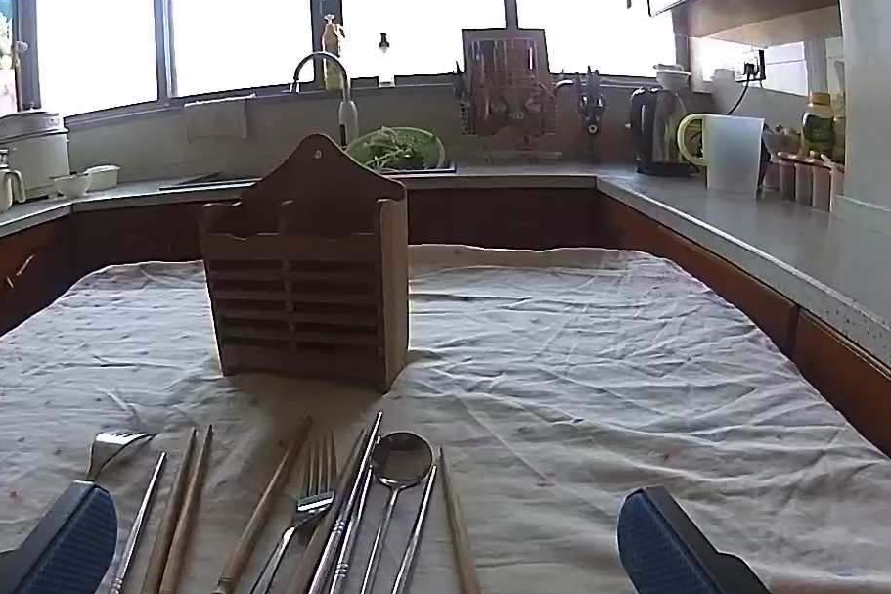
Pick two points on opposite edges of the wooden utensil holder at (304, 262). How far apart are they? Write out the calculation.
Actual size ≈ 18.9 cm
Opposite edges: (304, 139), (304, 375)
Size in the image = 375 - 139 = 236 px
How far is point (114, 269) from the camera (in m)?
0.81
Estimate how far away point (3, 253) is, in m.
1.30
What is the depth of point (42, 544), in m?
0.08
